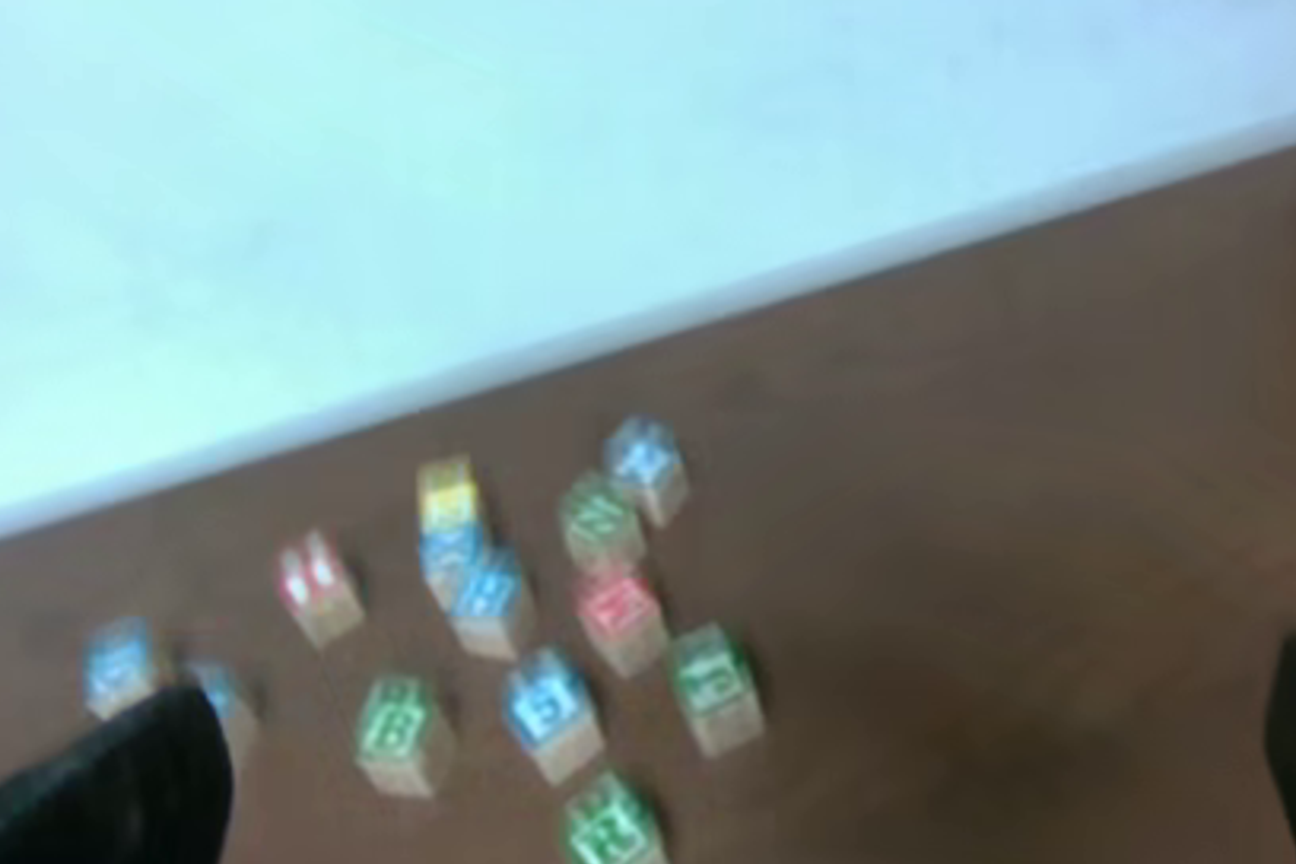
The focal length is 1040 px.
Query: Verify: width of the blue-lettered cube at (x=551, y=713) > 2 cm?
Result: Yes.
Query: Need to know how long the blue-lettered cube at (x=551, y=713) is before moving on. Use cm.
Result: 5.1 cm.
